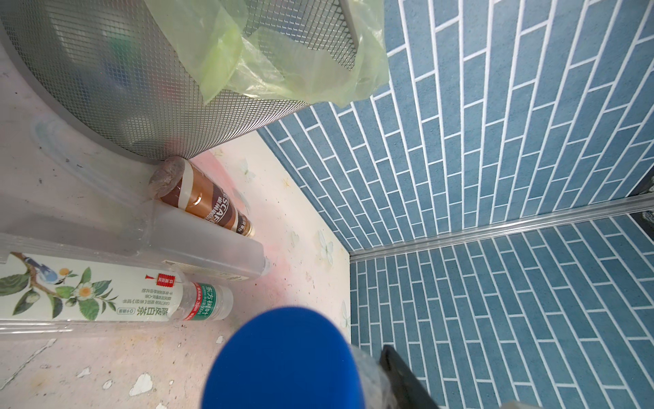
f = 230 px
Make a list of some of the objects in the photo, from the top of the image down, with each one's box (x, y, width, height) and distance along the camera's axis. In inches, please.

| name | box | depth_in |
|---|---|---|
| green plastic bag | [145, 0, 244, 107] | 5.7 |
| metal mesh trash bin | [0, 0, 356, 160] | 7.1 |
| brown coffee bottle | [149, 156, 105, 81] | 10.2 |
| translucent plastic bottle | [125, 200, 145, 82] | 9.9 |

